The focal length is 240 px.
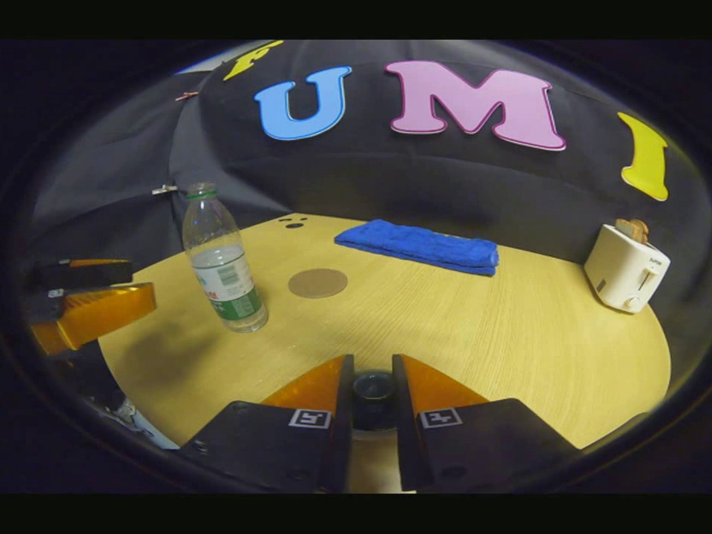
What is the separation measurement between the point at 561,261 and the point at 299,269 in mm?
614

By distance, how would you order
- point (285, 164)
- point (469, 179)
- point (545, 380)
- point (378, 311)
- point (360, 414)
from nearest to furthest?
point (360, 414)
point (545, 380)
point (378, 311)
point (469, 179)
point (285, 164)

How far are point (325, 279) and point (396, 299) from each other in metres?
0.135

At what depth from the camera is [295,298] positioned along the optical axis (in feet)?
1.197

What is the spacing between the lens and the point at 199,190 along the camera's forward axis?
0.651 ft

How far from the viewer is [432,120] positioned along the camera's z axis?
0.406 m

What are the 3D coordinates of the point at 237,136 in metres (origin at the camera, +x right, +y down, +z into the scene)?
(-0.440, -0.541, 0.660)

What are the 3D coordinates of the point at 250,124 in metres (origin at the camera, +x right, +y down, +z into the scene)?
(-0.369, -0.548, 0.610)

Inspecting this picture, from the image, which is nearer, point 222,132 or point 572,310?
point 572,310

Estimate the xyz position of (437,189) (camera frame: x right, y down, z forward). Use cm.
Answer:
(19.0, -20.9, 50.6)

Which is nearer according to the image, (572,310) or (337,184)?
(572,310)

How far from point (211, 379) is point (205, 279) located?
135 mm

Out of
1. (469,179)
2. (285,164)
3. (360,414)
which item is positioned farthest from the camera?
(285,164)

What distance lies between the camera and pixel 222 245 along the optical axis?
0.721 feet

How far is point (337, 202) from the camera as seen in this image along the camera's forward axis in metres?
0.671

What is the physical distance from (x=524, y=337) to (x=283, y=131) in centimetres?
79.3

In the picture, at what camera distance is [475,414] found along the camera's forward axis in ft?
0.204

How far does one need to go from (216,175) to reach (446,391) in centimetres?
105.2

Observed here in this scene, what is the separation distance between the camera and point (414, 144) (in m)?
0.463

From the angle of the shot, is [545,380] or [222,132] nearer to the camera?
[545,380]

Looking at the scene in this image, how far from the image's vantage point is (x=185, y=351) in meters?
0.254

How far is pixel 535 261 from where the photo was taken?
42.5cm

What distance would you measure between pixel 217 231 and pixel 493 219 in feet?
1.772
